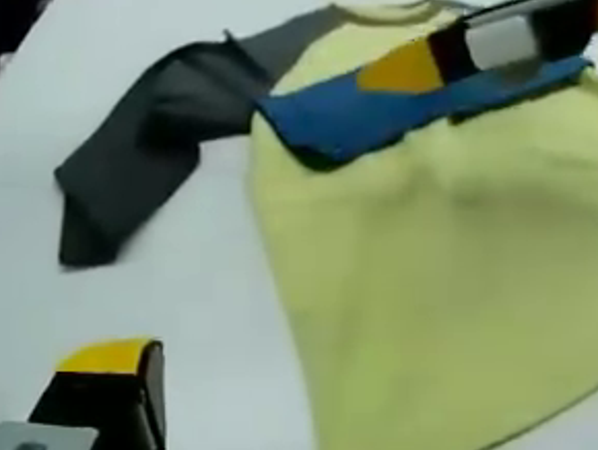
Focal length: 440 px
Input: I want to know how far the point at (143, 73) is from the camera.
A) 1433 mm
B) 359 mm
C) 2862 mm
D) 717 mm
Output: B) 359 mm
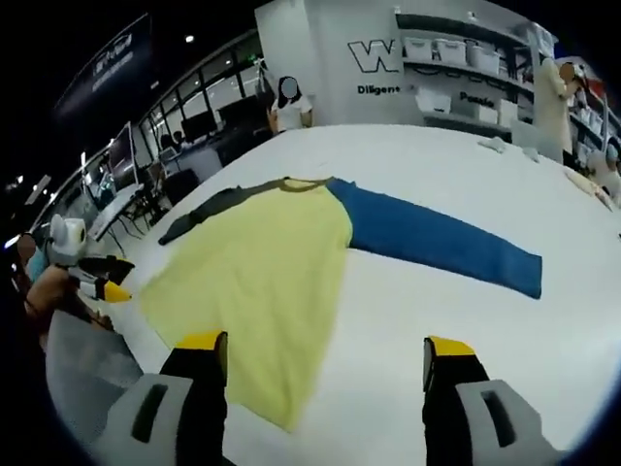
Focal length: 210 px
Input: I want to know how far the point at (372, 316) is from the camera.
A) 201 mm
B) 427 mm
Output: A) 201 mm
